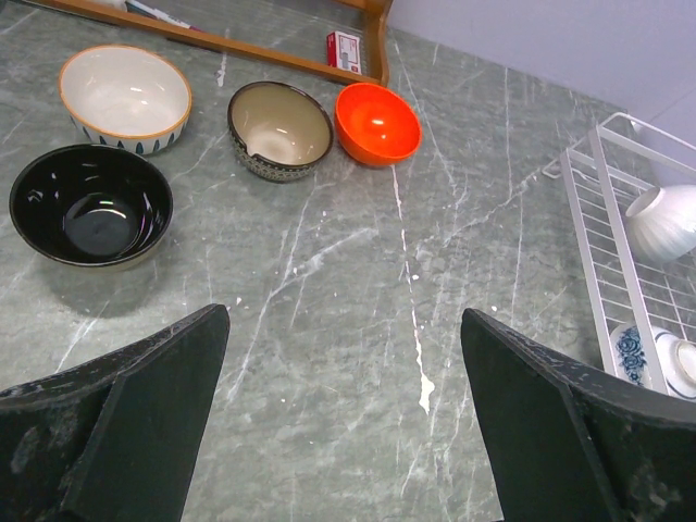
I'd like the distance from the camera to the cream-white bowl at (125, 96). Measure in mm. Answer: Close to 430 mm.
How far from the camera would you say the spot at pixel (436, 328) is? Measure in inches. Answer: I'd say 18.8 in.
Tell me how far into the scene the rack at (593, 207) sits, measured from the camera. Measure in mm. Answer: 697 mm or so.
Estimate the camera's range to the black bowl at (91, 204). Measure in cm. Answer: Its depth is about 36.9 cm.
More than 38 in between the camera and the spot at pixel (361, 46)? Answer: No
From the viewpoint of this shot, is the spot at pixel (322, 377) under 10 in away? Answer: No
